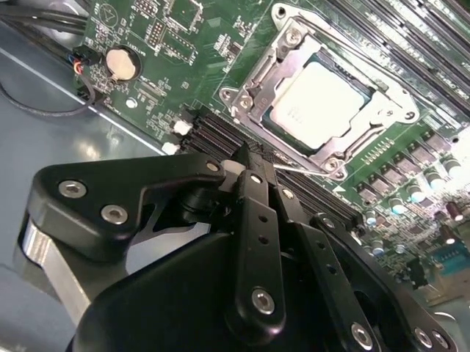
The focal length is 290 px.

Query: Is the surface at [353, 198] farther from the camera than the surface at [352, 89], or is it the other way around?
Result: The more distant is the surface at [353, 198].
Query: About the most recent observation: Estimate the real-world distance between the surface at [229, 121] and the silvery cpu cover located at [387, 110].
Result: Somewhere around 95 mm.
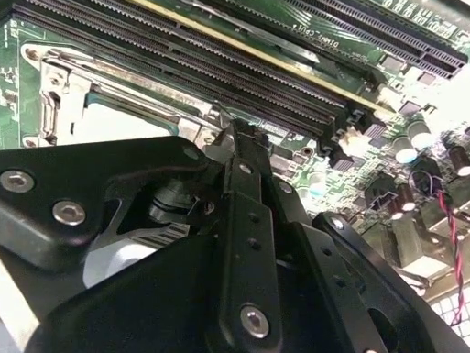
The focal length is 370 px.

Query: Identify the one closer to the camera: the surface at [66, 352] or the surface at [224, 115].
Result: Going with the surface at [66, 352].
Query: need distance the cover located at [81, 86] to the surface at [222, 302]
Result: Straight line: 119 mm.
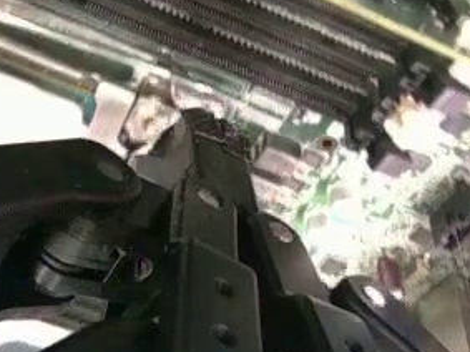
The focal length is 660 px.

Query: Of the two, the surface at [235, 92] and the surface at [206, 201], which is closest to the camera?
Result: The closer one is the surface at [206, 201].
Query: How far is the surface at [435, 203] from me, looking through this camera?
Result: That's 185 mm.
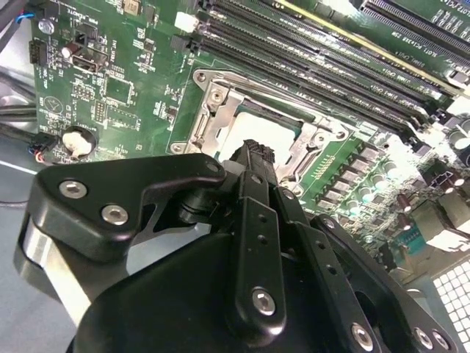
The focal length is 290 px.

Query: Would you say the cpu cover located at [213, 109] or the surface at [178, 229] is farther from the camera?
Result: The farther one is the cpu cover located at [213, 109].
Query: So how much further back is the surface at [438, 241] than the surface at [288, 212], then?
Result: 90 mm.
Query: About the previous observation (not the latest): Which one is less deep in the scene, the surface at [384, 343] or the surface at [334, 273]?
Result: It's the surface at [384, 343].
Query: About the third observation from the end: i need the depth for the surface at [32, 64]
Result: Around 147 mm.
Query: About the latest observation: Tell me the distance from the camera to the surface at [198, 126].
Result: About 184 mm from the camera.
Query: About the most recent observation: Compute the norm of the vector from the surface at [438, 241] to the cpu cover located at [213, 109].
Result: roughly 178 mm
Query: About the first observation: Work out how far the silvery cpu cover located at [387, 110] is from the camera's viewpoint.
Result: Its depth is about 162 mm.
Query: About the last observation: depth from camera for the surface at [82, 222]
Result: That's 65 mm.
